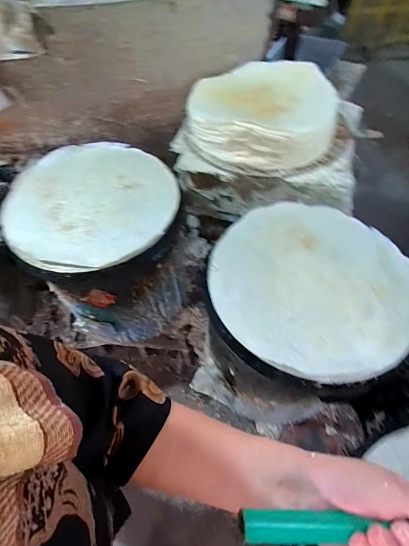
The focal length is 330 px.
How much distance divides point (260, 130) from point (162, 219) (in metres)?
0.303

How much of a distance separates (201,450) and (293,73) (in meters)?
0.847

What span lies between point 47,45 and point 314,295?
901 mm

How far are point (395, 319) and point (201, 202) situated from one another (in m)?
0.628

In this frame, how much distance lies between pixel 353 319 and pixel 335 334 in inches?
1.74

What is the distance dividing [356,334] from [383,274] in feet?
0.435

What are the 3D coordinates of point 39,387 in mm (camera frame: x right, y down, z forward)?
(-94, 65, 190)

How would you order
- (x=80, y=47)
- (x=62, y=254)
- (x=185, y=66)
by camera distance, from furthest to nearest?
1. (x=185, y=66)
2. (x=80, y=47)
3. (x=62, y=254)

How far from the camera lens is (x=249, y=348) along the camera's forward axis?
565 mm

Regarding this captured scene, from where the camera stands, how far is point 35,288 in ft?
3.681

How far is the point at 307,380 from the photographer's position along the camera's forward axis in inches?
21.14

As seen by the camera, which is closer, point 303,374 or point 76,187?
point 303,374

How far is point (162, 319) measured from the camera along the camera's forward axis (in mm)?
985

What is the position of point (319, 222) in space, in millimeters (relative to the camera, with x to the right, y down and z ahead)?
(241, -105, 693)

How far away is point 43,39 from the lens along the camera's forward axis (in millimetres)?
827

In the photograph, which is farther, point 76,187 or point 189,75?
point 189,75

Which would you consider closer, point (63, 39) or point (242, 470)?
point (242, 470)

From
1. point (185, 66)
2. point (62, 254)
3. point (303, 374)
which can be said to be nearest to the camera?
point (303, 374)

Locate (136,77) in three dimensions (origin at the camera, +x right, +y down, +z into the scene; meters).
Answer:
(-0.205, -0.592, 0.992)

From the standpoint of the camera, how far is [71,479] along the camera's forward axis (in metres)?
0.252

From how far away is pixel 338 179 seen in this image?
2.617 feet

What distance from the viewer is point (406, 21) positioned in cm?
171.8

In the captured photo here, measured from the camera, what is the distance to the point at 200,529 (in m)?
1.153
